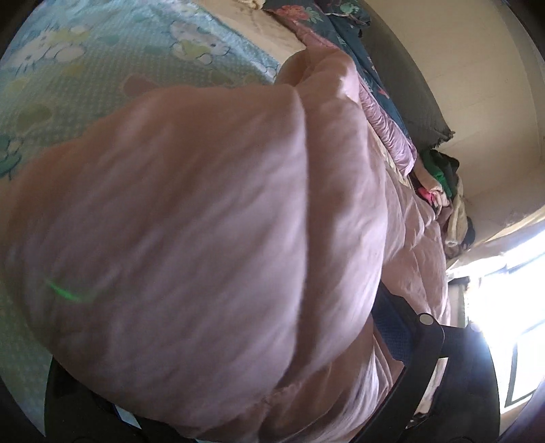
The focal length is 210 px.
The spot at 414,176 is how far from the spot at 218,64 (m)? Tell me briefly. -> Looks like 1.72 m.
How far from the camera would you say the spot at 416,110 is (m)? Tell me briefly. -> It's 1.30 m away.
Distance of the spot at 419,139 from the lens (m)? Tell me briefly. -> About 1.43 m from the camera.
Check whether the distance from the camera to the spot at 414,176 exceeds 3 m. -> Nope
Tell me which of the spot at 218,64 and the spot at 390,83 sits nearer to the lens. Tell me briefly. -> The spot at 218,64 is the nearer one.
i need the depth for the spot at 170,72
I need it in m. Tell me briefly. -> I'd estimate 0.14 m.
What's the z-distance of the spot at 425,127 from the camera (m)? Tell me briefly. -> That's 1.35 m.
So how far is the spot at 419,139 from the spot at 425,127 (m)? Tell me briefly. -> I get 0.13 m.
